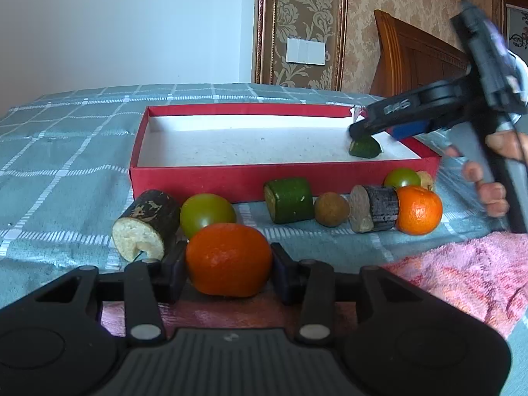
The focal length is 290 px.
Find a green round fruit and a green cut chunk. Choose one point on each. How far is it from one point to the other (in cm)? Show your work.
Green round fruit: pixel (207, 214), depth: about 16.7 cm
Green cut chunk: pixel (289, 199), depth: about 19.3 cm
Gap in the image plane: about 5.4 cm
Depth gap = 19.3 - 16.7 = 2.6 cm
Straight-line distance = sqrt(gap in the image plane^2 + depth gap^2) = sqrt(5.4^2 + 2.6^2) = 6.0 cm
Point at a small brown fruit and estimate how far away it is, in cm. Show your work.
Pixel: (331, 208)
Edge pixels: (331, 192), (331, 227)
Span in the image = 227 - 192 = 35 px
True span: about 2.5 cm
Distance from the camera = focal length * true span / span in the image = 290 * 2.5 / 35 = 20.7 cm
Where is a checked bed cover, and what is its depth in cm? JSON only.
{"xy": [26, 174], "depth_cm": 25.2}
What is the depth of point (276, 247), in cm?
13.2
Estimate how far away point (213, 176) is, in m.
0.205
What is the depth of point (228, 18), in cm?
87.9
